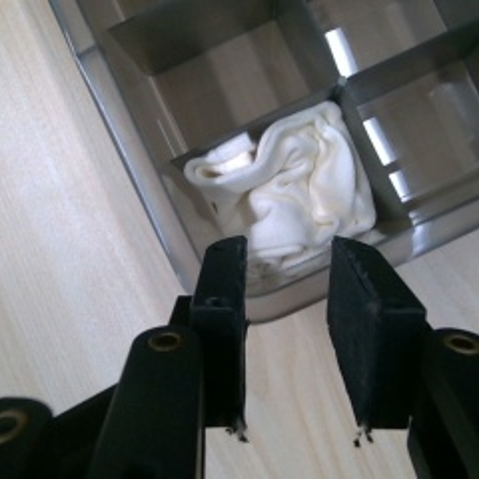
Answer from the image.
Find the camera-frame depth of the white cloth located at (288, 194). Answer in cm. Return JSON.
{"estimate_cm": 18.2}
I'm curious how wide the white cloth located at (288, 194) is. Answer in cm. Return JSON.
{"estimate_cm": 6.5}
